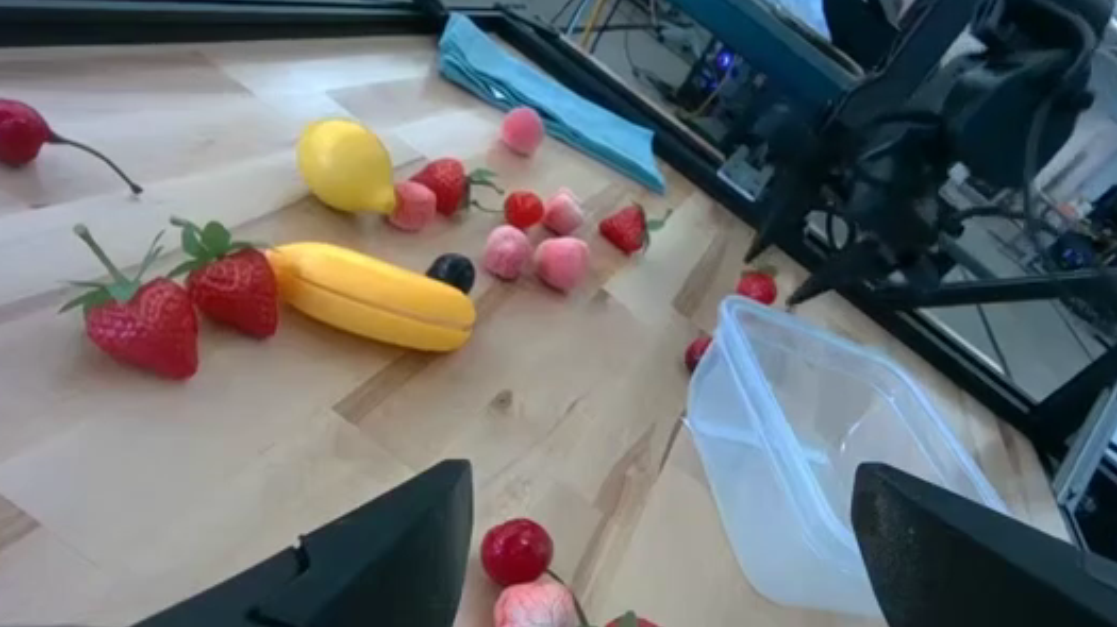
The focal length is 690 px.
Hey, how wide's the small yellow lemon located at 345,166 (metres)?
0.05 m
Order the yellow-orange banana located at 373,300 and the small yellow lemon located at 345,166 by distance to the camera: which is closest?
the yellow-orange banana
